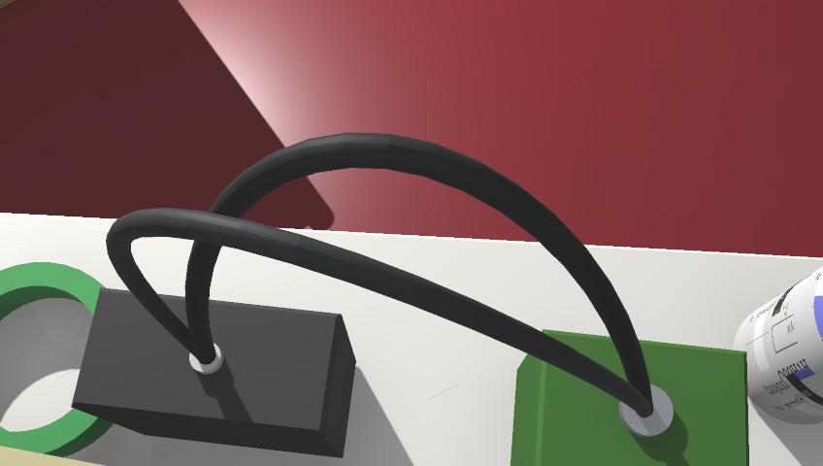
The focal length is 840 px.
**From this vantage point, how far off is pixel column 553, row 220? Tell me briefly.**
Roughly 20.6 centimetres from the viewpoint.

**Please report the distance between the lens and pixel column 57, row 465. Tell me briefly.**
Around 22.5 centimetres.

**Does the camera see pixel column 468, row 210 from a shorter distance than pixel column 330, row 153?**
no

**When you look at this photo, can you tell me which of the two, pixel column 434, row 112 or pixel column 695, row 401, is positioned farther away from the camera that took it? Answer in a sentence.**
I'd go with pixel column 434, row 112.

**how far away is pixel column 430, row 51 from the camera in this shot
Answer in a sentence.**
The camera is 133.2 centimetres from pixel column 430, row 51.

**What is the distance between pixel column 57, row 465 and pixel column 553, row 220, measured point to point? Tell me briefly.**
Just about 14.7 centimetres.

